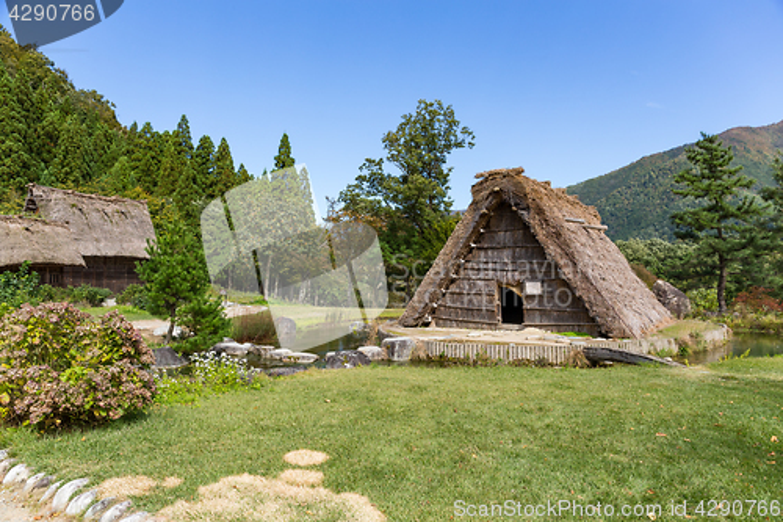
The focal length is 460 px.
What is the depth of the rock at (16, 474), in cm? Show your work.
Endpoints: (2, 482), (29, 469)
Actual span ≈ 30.8 cm
Span in the image = √((29 - 2)² + (482 - 469)²) = 30 px
Distance = focal length × actual span / span in the image = 460 × 30.8 / 30 = 472.3 cm
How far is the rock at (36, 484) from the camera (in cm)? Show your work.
Endpoints: (22, 489), (53, 478)
Actual span ≈ 32.0 cm
Span in the image = √((53 - 22)² + (489 - 478)²) = 33 px
Distance = focal length × actual span / span in the image = 460 × 32.0 / 33 = 446.1 cm
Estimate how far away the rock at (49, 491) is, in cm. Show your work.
Endpoints: (38, 502), (62, 480)
Actual span ≈ 31.1 cm
Span in the image = √((62 - 38)² + (502 - 480)²) = 33 px
Distance = focal length × actual span / span in the image = 460 × 31.1 / 33 = 433.5 cm
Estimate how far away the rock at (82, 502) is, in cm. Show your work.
Endpoints: (94, 489), (68, 515)
Actual span ≈ 32.4 cm
Span in the image = √((94 - 68)² + (515 - 489)²) = 37 px
Distance = focal length × actual span / span in the image = 460 × 32.4 / 37 = 402.8 cm
